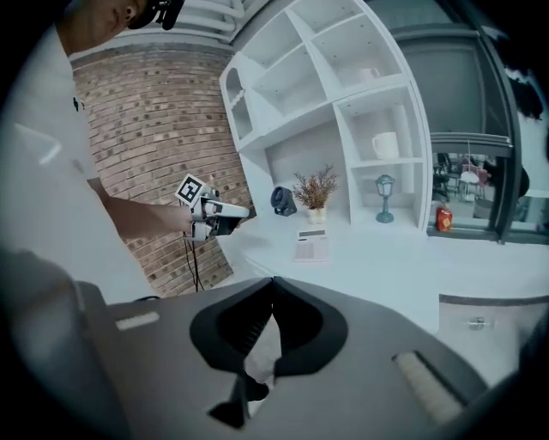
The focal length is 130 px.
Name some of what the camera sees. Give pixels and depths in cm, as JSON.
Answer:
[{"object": "calculator", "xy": [312, 244], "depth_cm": 44.7}]

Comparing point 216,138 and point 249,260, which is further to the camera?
point 216,138

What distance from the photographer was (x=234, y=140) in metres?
0.84

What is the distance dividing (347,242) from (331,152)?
56.9cm

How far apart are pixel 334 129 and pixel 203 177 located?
91.5cm

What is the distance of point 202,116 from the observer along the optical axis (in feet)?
2.55

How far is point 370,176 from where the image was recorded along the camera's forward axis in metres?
0.61

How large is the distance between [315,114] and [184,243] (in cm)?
107.1

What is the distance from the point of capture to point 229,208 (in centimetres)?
29.2

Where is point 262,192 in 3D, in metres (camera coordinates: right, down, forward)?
(-0.100, -0.194, 1.046)

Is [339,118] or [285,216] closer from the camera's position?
[339,118]

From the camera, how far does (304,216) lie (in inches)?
29.67

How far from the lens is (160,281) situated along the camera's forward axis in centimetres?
65.6

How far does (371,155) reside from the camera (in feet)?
1.87

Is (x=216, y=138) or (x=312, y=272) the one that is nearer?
(x=312, y=272)

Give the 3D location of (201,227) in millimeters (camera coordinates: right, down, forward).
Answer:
(-178, 28, 288)

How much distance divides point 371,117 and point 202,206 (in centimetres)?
86.4

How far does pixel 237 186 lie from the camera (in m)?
1.03
